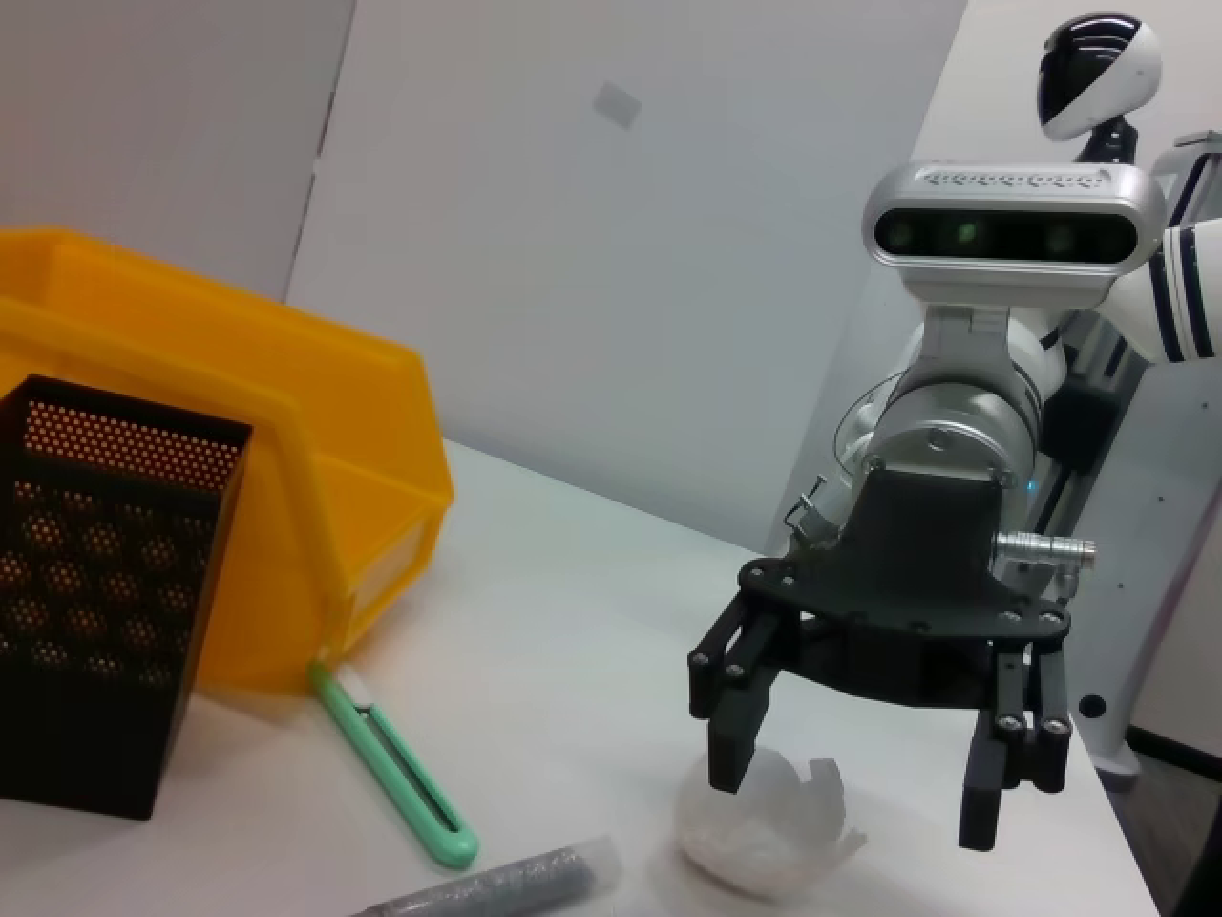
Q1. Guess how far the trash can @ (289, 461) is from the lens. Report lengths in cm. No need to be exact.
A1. 40 cm.

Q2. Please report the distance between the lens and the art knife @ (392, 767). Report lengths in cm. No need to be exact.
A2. 41 cm.

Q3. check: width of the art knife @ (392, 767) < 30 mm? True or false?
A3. True.

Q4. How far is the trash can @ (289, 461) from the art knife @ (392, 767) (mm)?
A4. 113 mm.

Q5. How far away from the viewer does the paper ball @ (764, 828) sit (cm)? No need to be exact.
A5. 43 cm.

